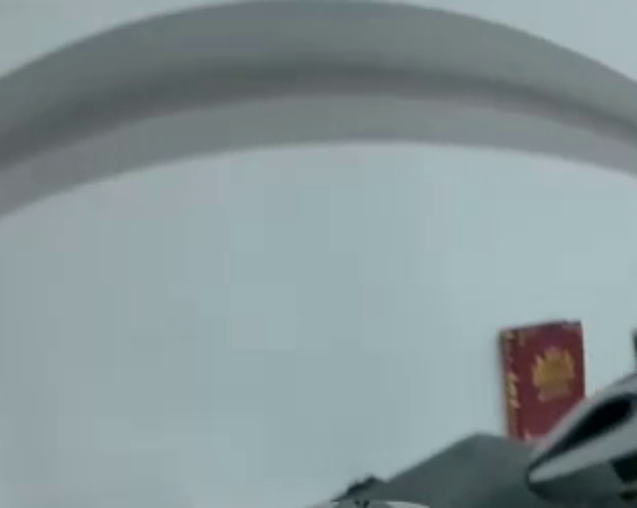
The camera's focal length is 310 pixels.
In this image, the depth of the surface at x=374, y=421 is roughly 0.454 metres.
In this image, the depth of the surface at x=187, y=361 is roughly 0.456 metres.
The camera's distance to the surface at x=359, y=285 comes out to 0.501 metres.
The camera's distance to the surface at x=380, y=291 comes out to 0.502 metres.
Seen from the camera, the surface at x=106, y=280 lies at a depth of 0.473 metres.
